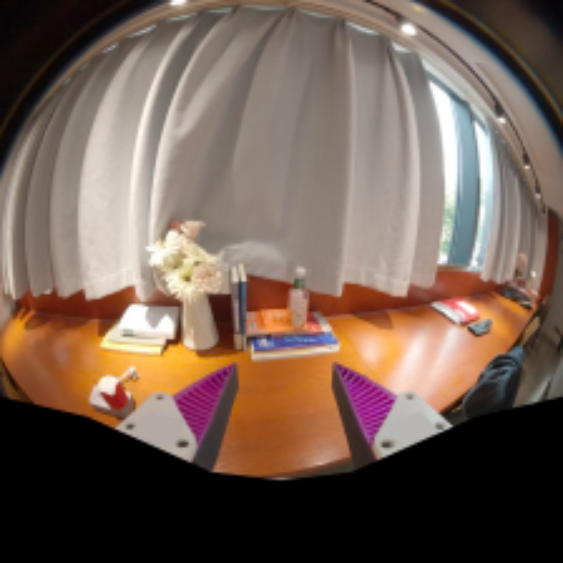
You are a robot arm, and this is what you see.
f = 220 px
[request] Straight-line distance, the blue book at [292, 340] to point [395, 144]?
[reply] Approximately 80cm
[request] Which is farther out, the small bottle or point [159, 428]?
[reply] The small bottle
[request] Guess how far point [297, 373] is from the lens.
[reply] Approximately 59cm
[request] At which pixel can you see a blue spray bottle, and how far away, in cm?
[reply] I can't spot any blue spray bottle.
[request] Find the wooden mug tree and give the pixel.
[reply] No wooden mug tree in view, so I can't say.
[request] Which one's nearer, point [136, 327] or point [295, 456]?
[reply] Point [295, 456]
